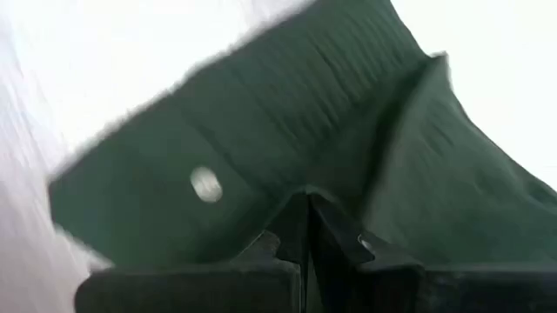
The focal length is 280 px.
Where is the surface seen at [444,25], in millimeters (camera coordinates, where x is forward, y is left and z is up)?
(186, -109, 90)

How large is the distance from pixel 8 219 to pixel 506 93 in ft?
1.059

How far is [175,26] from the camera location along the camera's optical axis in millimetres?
167

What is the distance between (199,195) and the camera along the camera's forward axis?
0.150 m

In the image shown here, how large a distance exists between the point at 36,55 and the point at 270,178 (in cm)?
15.1

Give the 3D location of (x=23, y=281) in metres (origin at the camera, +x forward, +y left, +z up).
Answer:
(0.158, 0.145, -0.069)

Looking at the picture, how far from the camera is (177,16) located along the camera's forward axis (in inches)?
6.61

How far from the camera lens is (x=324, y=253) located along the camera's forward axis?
81 mm

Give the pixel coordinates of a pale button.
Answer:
(205,184)

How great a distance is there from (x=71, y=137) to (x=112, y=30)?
6.7 centimetres

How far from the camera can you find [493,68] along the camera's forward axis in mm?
192

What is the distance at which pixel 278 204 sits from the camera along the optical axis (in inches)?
6.05

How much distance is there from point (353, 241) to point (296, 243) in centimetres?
1.4

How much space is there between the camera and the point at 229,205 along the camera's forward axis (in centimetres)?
15.1

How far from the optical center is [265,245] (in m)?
0.066
